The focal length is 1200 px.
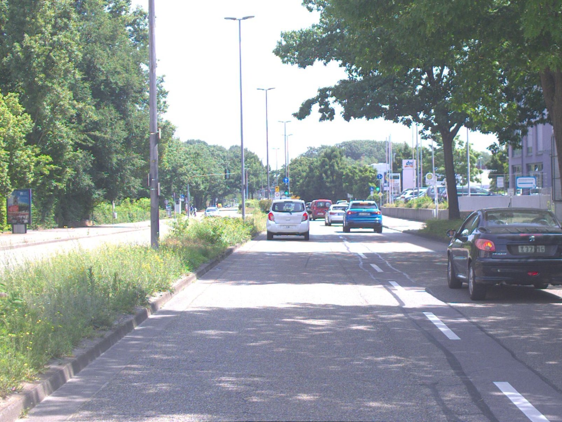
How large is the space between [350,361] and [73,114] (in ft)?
199

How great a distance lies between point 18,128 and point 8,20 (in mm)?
17984

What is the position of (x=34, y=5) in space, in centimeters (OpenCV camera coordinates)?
(-1450, -1202, 7086)

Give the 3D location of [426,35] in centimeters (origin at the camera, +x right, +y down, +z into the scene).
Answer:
(300, -359, 2476)

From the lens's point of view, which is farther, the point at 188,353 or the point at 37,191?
the point at 37,191

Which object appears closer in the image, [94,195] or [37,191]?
[37,191]

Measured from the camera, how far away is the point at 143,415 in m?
8.76

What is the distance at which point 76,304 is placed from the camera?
42.3 ft

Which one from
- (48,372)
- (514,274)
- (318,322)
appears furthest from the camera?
(514,274)

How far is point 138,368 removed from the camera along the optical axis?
1125 centimetres

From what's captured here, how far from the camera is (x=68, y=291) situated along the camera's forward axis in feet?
44.4

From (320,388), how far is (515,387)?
5.65 ft

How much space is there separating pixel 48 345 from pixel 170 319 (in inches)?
239

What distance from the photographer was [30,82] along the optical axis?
228ft

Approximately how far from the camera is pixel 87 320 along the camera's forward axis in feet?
41.3

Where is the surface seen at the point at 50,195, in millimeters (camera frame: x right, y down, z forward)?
(-13972, -935, 72814)

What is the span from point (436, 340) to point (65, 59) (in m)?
59.1

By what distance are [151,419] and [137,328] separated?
492 centimetres

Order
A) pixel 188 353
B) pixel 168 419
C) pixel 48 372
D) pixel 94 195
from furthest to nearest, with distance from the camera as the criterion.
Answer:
pixel 94 195 → pixel 188 353 → pixel 48 372 → pixel 168 419

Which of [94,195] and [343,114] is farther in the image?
[94,195]

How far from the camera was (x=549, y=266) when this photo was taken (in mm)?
16441

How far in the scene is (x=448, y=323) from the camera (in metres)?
15.8

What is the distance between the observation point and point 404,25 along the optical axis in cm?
2794
